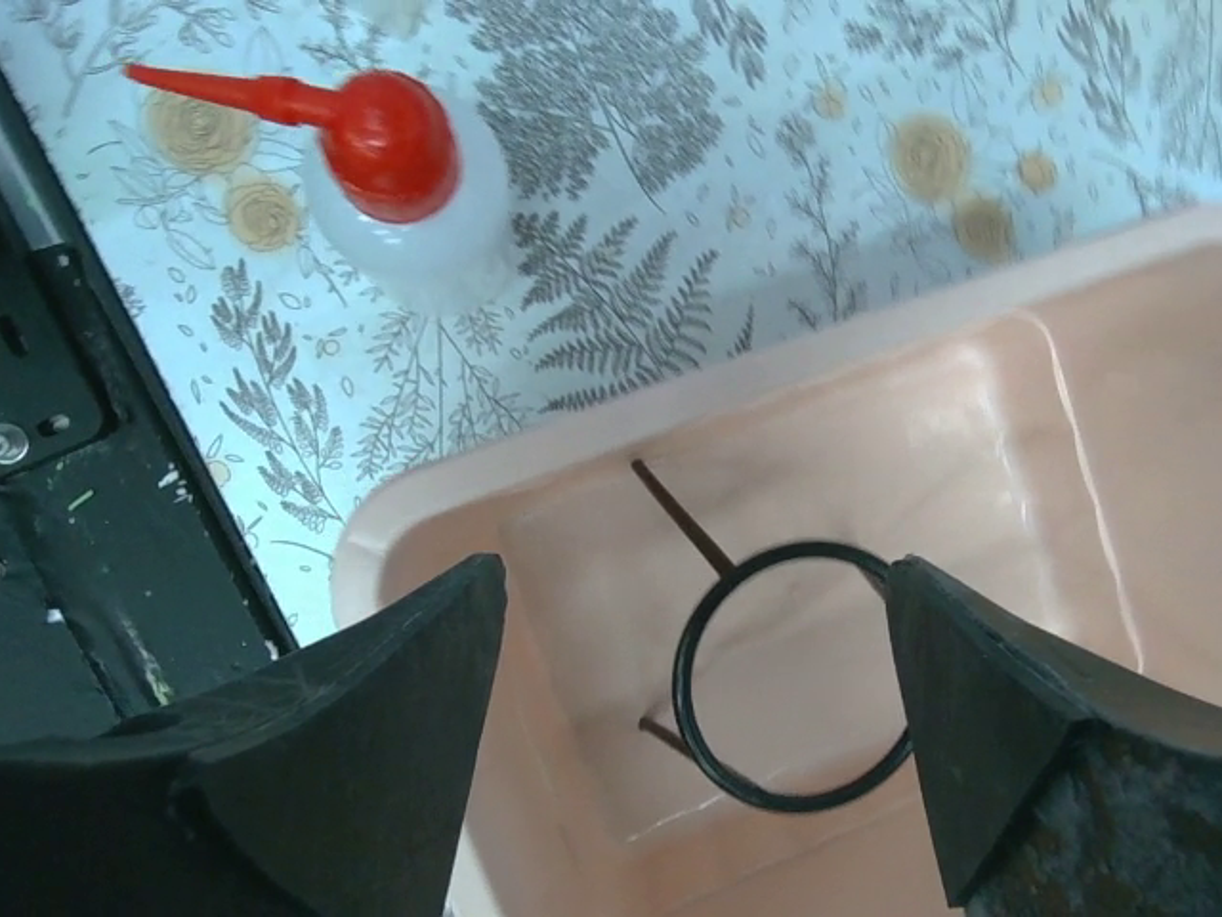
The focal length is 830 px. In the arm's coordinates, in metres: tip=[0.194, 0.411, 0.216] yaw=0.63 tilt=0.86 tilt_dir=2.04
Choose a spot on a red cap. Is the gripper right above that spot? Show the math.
Red cap: at (379, 119)
Where the gripper would land: (609, 496)
Offset right in the picture ~ -0.065 m
Offset up in the picture ~ 0.099 m
Picture right, in the arm's axes = (cos(yaw), sin(yaw)) = (cos(0.63), sin(0.63)) = (0.808, 0.589)
Picture up, in the arm's axes = (-sin(yaw), cos(yaw)) = (-0.589, 0.808)
Move = offset right * picture right + offset up * picture up = -0.065 * (0.808, 0.589) + 0.099 * (-0.589, 0.808) = (-0.111, 0.042) m
Goal = tip + move = (0.194, 0.411) + (-0.111, 0.042) = (0.083, 0.453) m
Distance to move = sqrt((-0.111)**2 + 0.042**2) = 0.119 m
Lined up (within 0.02 m)? 0.119 >= 0.02, so no
